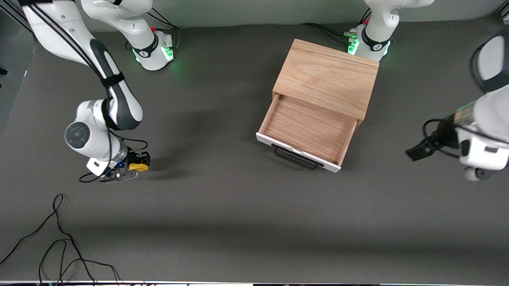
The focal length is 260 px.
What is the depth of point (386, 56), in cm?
124.1
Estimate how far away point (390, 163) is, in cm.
105.5
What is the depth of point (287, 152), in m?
0.95
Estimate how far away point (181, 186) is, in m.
1.06
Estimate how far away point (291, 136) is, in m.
1.00
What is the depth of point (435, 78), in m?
1.19
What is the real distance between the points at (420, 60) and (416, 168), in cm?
54.1
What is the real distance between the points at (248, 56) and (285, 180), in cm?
63.2
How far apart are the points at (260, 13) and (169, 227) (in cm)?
107.0
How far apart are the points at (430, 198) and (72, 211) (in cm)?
141.4
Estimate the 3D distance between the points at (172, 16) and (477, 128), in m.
1.32
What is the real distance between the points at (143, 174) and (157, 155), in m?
0.09
